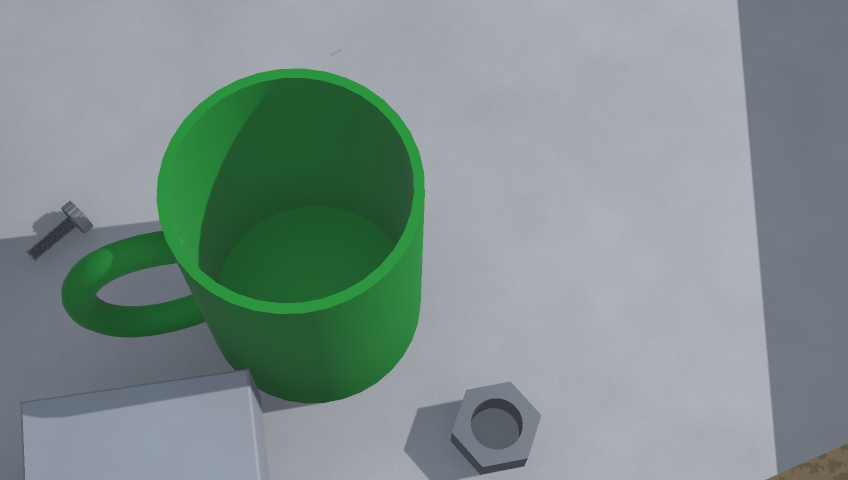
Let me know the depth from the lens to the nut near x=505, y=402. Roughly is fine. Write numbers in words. Four hundred eight millimetres.
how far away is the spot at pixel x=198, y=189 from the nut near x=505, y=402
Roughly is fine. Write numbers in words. One hundred twenty-one millimetres.
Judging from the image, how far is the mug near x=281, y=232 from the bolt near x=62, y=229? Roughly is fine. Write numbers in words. Seventy-five millimetres.
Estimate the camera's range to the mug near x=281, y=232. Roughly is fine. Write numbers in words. Four hundred thirty-five millimetres.
